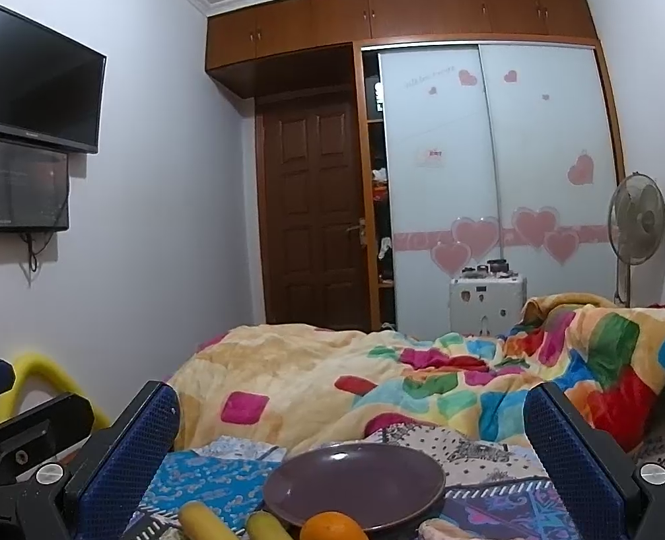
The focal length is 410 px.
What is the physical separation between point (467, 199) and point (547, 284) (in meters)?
0.66

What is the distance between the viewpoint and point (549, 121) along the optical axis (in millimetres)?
1971

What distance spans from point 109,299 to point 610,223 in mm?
2194

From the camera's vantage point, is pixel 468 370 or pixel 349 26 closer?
pixel 468 370

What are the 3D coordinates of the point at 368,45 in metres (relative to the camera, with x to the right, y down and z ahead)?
(0.202, -1.324, 2.150)

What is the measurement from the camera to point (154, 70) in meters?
1.86

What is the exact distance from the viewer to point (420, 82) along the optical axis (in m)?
2.15

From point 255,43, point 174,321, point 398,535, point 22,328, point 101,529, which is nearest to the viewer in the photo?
point 101,529

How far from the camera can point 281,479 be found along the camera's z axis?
1.371 ft

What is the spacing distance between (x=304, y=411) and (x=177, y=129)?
1935 mm

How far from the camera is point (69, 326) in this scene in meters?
1.30

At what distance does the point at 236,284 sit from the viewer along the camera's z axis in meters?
2.81

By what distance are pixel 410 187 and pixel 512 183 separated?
1.892 feet

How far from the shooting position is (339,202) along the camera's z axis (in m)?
2.87

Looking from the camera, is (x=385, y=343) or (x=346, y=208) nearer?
(x=385, y=343)

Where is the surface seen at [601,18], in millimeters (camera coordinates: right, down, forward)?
(1588, -1523, 1705)

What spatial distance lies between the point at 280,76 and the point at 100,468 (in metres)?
2.92

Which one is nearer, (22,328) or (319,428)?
(319,428)

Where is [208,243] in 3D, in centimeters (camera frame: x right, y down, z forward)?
(-77.0, -16.2, 245.4)

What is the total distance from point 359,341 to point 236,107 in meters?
2.41

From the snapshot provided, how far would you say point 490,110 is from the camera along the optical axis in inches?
80.97

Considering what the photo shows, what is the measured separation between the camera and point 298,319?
2989 millimetres

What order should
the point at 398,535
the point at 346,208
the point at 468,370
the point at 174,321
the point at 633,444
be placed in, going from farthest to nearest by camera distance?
the point at 346,208 > the point at 174,321 > the point at 468,370 > the point at 633,444 > the point at 398,535
